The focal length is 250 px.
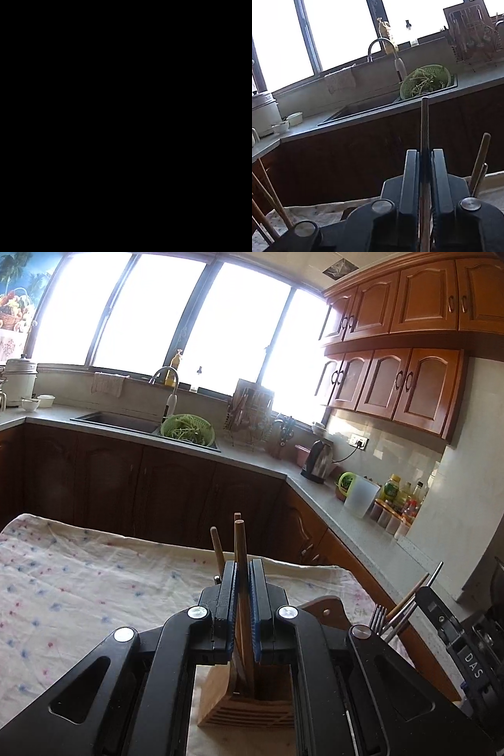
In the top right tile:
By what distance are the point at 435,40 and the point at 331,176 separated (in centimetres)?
108.2

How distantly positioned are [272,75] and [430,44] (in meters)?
1.546

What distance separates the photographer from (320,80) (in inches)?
74.91

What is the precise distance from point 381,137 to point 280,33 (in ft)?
5.034

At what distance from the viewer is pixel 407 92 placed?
55.82 inches

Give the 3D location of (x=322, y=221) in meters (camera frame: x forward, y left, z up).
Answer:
(0.522, 0.129, -0.212)

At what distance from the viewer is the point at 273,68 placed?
2227 mm

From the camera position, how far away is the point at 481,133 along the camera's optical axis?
110.9 centimetres

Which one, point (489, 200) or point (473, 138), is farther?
point (473, 138)

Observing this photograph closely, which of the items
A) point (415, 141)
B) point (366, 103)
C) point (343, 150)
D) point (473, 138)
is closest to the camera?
point (473, 138)

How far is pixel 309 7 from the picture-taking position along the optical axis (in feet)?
6.417

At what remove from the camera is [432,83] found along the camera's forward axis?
1.337m

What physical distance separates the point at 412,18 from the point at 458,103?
93.5 centimetres

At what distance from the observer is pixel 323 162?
1429 mm

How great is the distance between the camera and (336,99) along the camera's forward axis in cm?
188.7

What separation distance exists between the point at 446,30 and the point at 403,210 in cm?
147.1

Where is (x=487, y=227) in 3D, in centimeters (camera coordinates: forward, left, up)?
(6.9, -3.2, -3.3)

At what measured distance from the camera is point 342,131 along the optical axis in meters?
1.319

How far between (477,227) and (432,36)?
1761 mm

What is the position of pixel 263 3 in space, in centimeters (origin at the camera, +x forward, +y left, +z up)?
(205.5, 117.3, 112.6)

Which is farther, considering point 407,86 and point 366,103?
point 366,103

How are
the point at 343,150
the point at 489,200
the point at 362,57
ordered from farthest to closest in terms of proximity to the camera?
the point at 362,57, the point at 343,150, the point at 489,200
